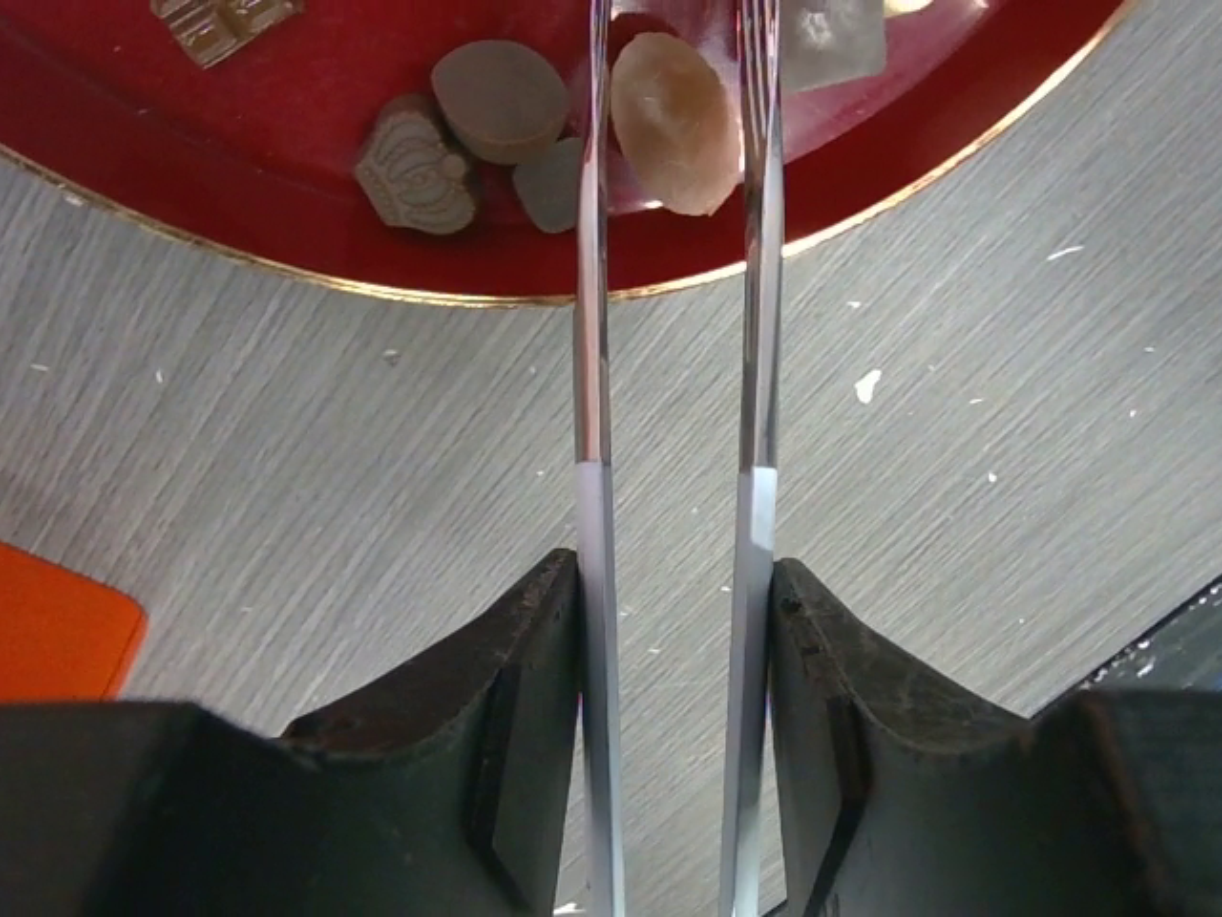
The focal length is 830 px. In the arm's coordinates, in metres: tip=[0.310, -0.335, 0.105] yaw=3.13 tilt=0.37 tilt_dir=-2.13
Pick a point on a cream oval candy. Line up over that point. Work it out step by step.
Cream oval candy: at (674, 119)
Spot straight below the gripper: (609, 363)
Gap right in the image ≈ 0.013 m
Gap up in the image ≈ 0.065 m
Image right, in the arm's axes = (cos(yaw), sin(yaw)) = (cos(3.13), sin(3.13)) = (-1.000, 0.012)
Image up, in the arm's axes = (-sin(yaw), cos(yaw)) = (-0.012, -1.000)
Move = gap right × image right + gap up × image up = 0.013 × (-1.000, 0.012) + 0.065 × (-0.012, -1.000) = (-0.014, -0.065) m
New position = tip + move = (0.310, -0.335) + (-0.014, -0.065) = (0.296, -0.400) m
Distance to move = √((-0.014)² + (-0.065)²) = 0.066 m
Lined up already (within 0.02 m)? 0.066 ≥ 0.02, so no
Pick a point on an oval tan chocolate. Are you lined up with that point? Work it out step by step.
Oval tan chocolate: at (495, 81)
Spot straight below the gripper: (609, 363)
Gap right in the image ≈ -0.022 m
Gap up in the image ≈ 0.073 m
Image right, in the arm's axes = (cos(yaw), sin(yaw)) = (cos(3.13), sin(3.13)) = (-1.000, 0.012)
Image up, in the arm's axes = (-sin(yaw), cos(yaw)) = (-0.012, -1.000)
Move = gap right × image right + gap up × image up = -0.022 × (-1.000, 0.012) + 0.073 × (-0.012, -1.000) = (0.021, -0.073) m
New position = tip + move = (0.310, -0.335) + (0.021, -0.073) = (0.331, -0.408) m
Distance to move = √(0.021² + (-0.073)²) = 0.076 m
Lined up (within 0.02 m)? 0.076 ≥ 0.02, so no
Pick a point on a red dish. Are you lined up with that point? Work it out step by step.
Red dish: at (214, 151)
Spot straight below the gripper: (609, 363)
Gap right in the image ≈ -0.081 m
Gap up in the image ≈ 0.060 m
Image right, in the arm's axes = (cos(yaw), sin(yaw)) = (cos(3.13), sin(3.13)) = (-1.000, 0.012)
Image up, in the arm's axes = (-sin(yaw), cos(yaw)) = (-0.012, -1.000)
Move = gap right × image right + gap up × image up = -0.081 × (-1.000, 0.012) + 0.060 × (-0.012, -1.000) = (0.080, -0.061) m
New position = tip + move = (0.310, -0.335) + (0.080, -0.061) = (0.390, -0.396) m
Distance to move = √(0.080² + (-0.061)²) = 0.101 m
Lined up (within 0.02 m)? 0.101 ≥ 0.02, so no
